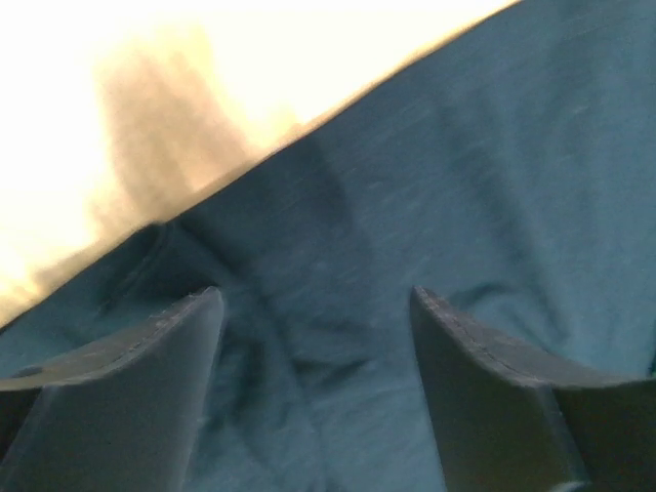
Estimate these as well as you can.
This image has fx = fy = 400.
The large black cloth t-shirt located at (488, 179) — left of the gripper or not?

no

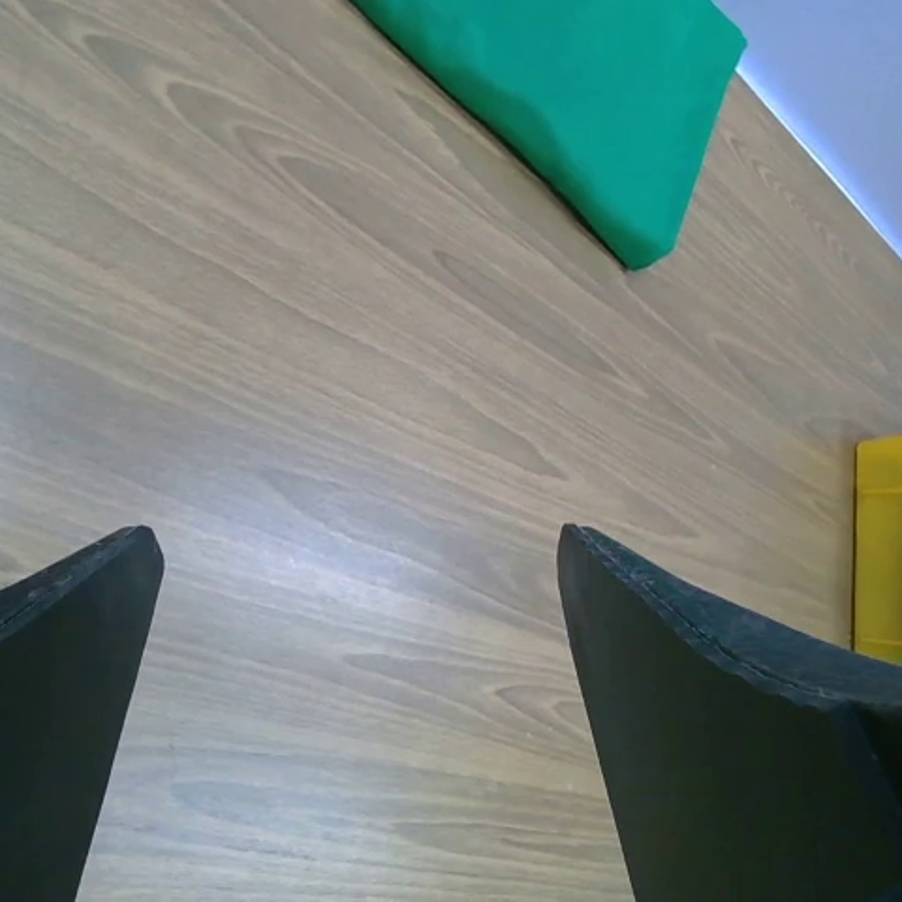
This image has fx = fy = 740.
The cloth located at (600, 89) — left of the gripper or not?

no

